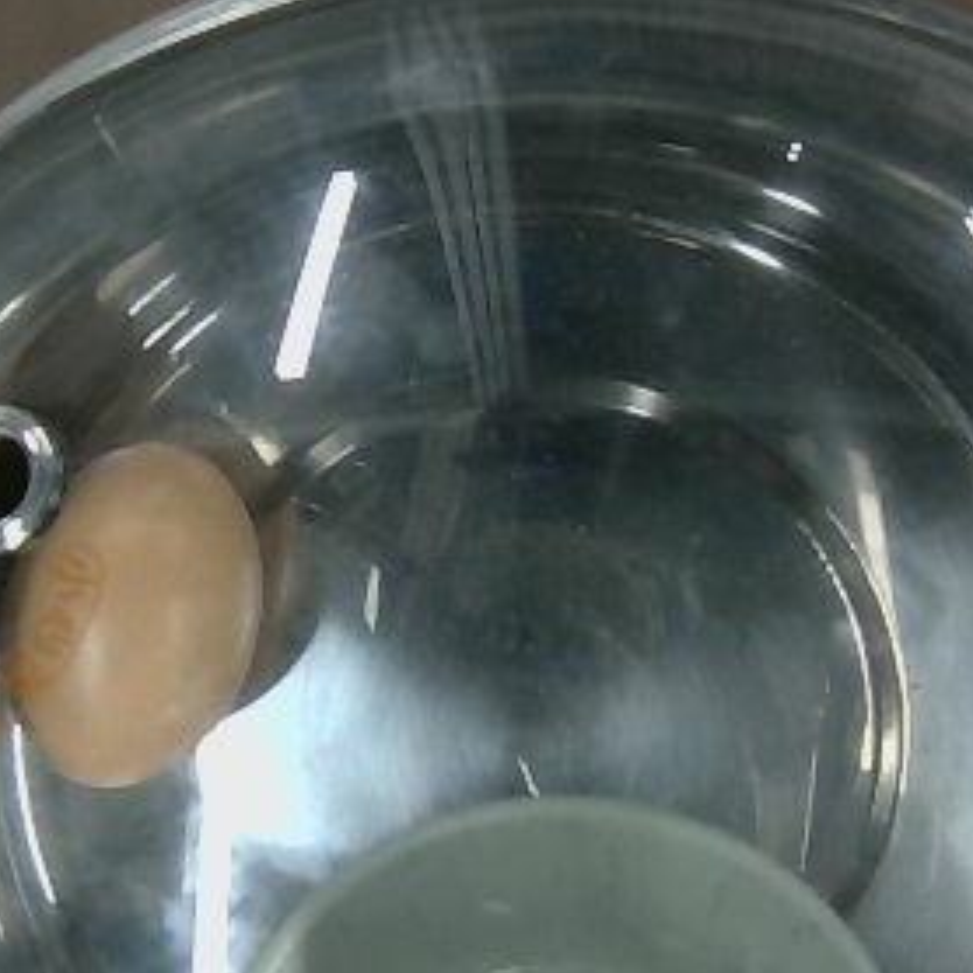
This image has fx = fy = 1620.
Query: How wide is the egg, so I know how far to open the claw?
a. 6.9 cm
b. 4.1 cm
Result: b
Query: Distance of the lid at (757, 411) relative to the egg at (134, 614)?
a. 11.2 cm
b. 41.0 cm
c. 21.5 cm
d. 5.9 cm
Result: a
